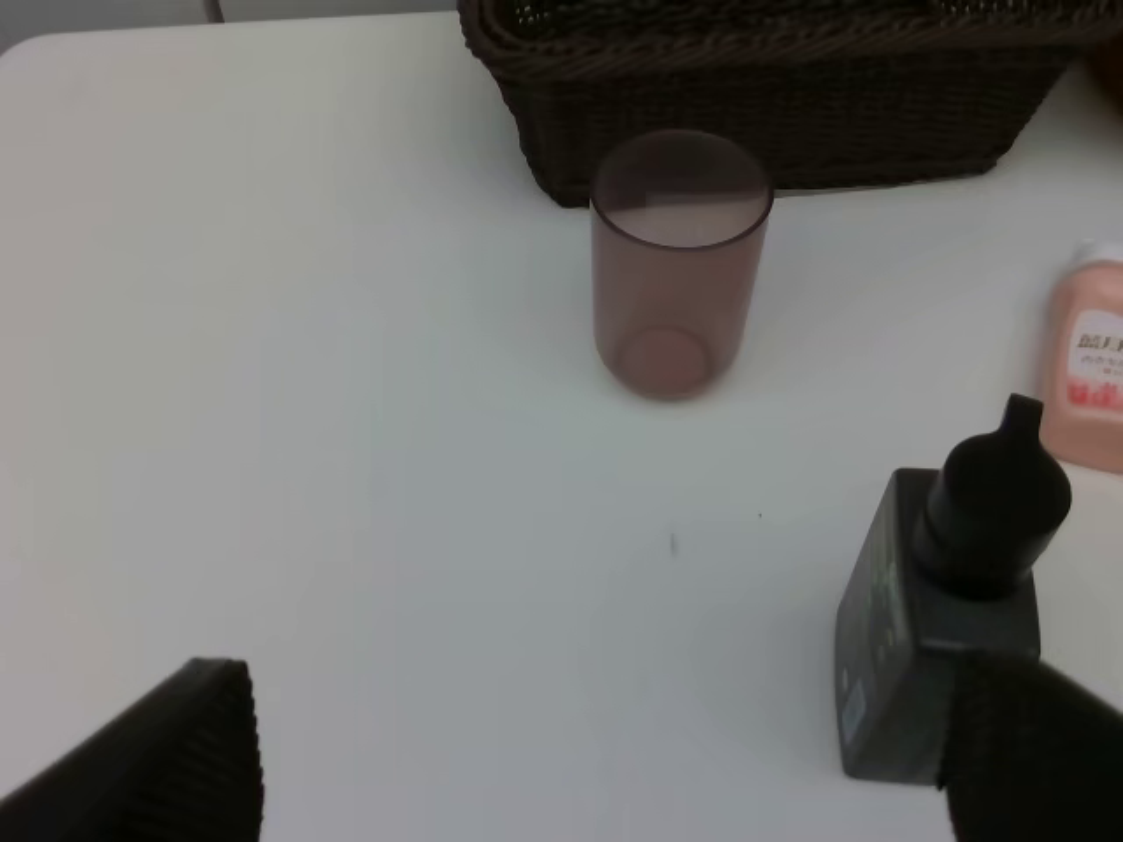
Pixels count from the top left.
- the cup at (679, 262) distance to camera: 37 centimeters
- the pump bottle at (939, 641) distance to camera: 26 centimeters
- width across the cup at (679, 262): 6 centimeters
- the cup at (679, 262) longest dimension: 11 centimeters
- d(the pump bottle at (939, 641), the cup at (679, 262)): 16 centimeters
